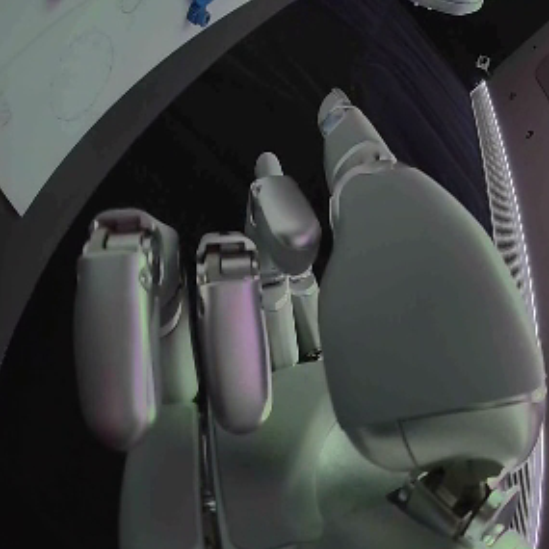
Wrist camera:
Of the surface at column 197, row 47 and the surface at column 120, row 52, the lower depth value goes to the surface at column 120, row 52.
The surface at column 538, row 301 lies at a distance from the surface at column 120, row 52 of about 1.61 m.
Between the surface at column 528, row 139 and the surface at column 538, row 301, the one lying at greater depth is the surface at column 528, row 139.
From where the picture was taken, the surface at column 519, row 18 is about 1.18 m away.
Seen from the camera, the surface at column 526, row 114 lies at a depth of 1.17 m.
In this image, the depth of the surface at column 522, row 114 is roughly 1.20 m.
The distance from the surface at column 197, row 47 to the surface at column 522, row 114 is 2.33 m.
From the surface at column 519, row 18 to the surface at column 528, row 139 it is 1.35 m.
